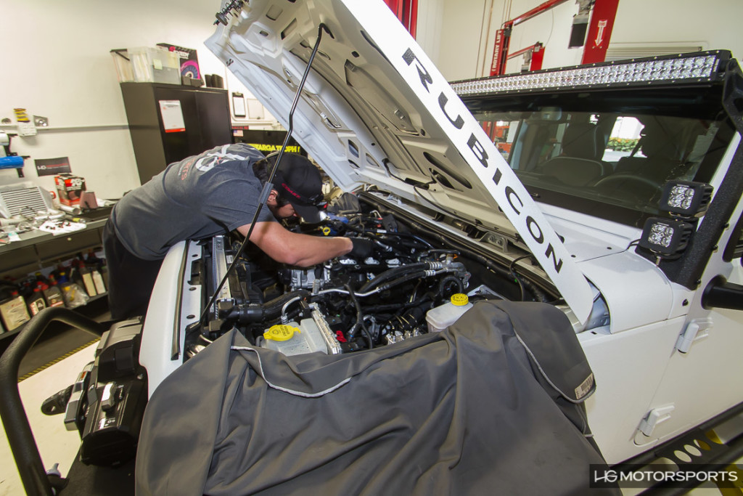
Q: Distance of the intake tube near 264,309 from the lens?
A: 43 cm
B: 99 cm
C: 28 cm
D: 65 cm
A: B
Q: Verify: width of the black baseball cap near 299,184 > 30 cm?
A: No
B: Yes
A: A
Q: If you measured straight from the black baseball cap near 299,184 to the intake tube near 264,309 with a ruler, what would you get?
A: 52 cm
B: 13 cm
C: 26 cm
D: 6 cm
A: A
